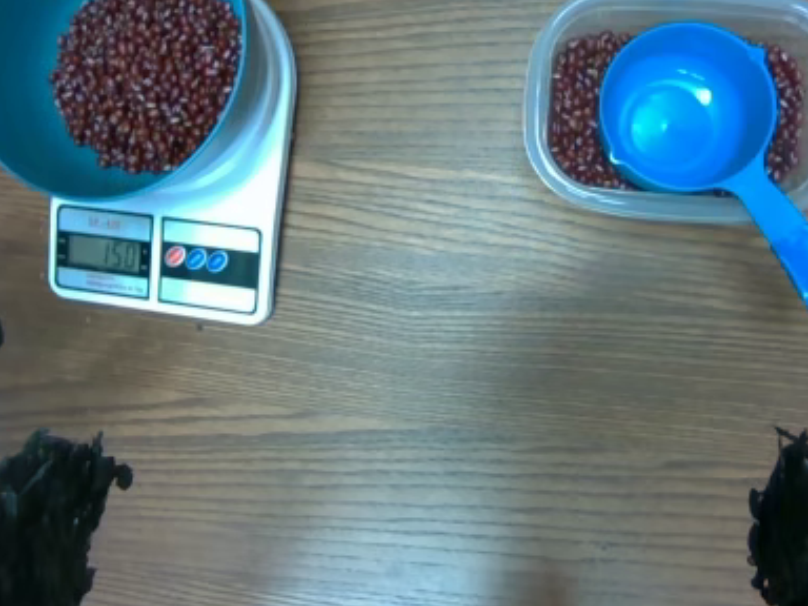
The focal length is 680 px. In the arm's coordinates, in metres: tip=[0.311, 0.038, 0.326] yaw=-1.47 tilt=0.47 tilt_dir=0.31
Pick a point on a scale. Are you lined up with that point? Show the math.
Scale: pixel (165, 253)
Spot straight below the gripper: (495, 300)
Error right in the image: about -0.210 m
Error up in the image: about 0.027 m
Image right, in the arm's axes = (cos(yaw), sin(yaw)) = (cos(-1.47), sin(-1.47)) = (0.101, -0.995)
Image up, in the arm's axes = (-sin(yaw), cos(yaw)) = (0.995, 0.101)
Move = error right * image right + error up * image up = -0.210 * (0.101, -0.995) + 0.027 * (0.995, 0.101) = (0.006, 0.212) m
Target = tip + move = (0.311, 0.038) + (0.006, 0.212) = (0.317, 0.250) m
Distance to move = sqrt(0.006^2 + 0.212^2) = 0.212 m
Lined up (within 0.02 m)? 0.212 >= 0.02, so no
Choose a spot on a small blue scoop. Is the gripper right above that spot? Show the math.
Small blue scoop: pixel (689, 93)
Spot straight below the gripper: (495, 300)
Error right in the image: about 0.110 m
Error up in the image: about 0.122 m
Image right, in the arm's axes = (cos(yaw), sin(yaw)) = (cos(-1.47), sin(-1.47)) = (0.101, -0.995)
Image up, in the arm's axes = (-sin(yaw), cos(yaw)) = (0.995, 0.101)
Move = error right * image right + error up * image up = 0.110 * (0.101, -0.995) + 0.122 * (0.995, 0.101) = (0.133, -0.097) m
Target = tip + move = (0.311, 0.038) + (0.133, -0.097) = (0.444, -0.059) m
Distance to move = sqrt(0.133^2 + (-0.097)^2) = 0.165 m
Lined up (within 0.02 m)? 0.165 >= 0.02, so no
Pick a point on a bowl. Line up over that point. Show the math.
Bowl: pixel (777, 19)
Spot straight below the gripper: (495, 300)
Error right in the image: about 0.147 m
Error up in the image: about 0.152 m
Image right, in the arm's axes = (cos(yaw), sin(yaw)) = (cos(-1.47), sin(-1.47)) = (0.101, -0.995)
Image up, in the arm's axes = (-sin(yaw), cos(yaw)) = (0.995, 0.101)
Move = error right * image right + error up * image up = 0.147 * (0.101, -0.995) + 0.152 * (0.995, 0.101) = (0.166, -0.131) m
Target = tip + move = (0.311, 0.038) + (0.166, -0.131) = (0.477, -0.093) m
Distance to move = sqrt(0.166^2 + (-0.131)^2) = 0.211 m
Already lined up (within 0.02 m)? 0.211 >= 0.02, so no
